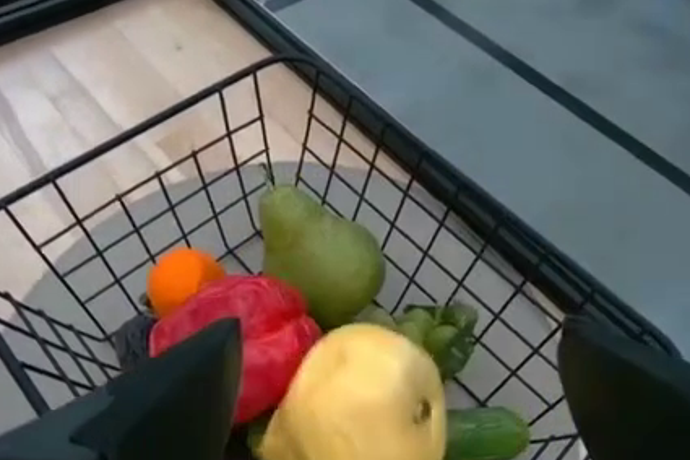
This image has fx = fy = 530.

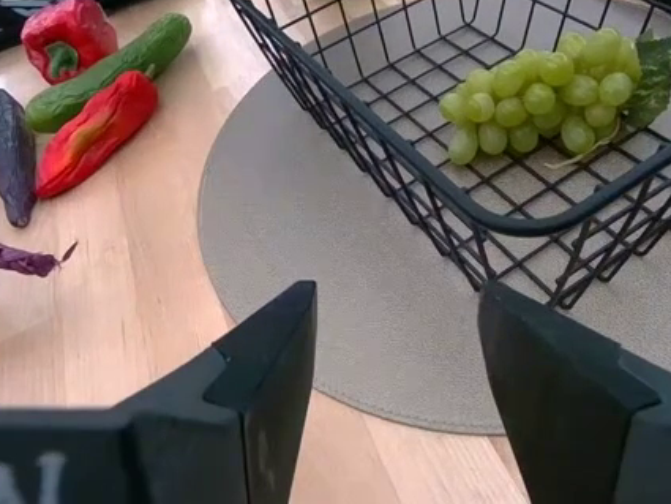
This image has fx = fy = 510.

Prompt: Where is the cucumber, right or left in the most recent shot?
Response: left

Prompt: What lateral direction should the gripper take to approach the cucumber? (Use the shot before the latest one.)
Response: right

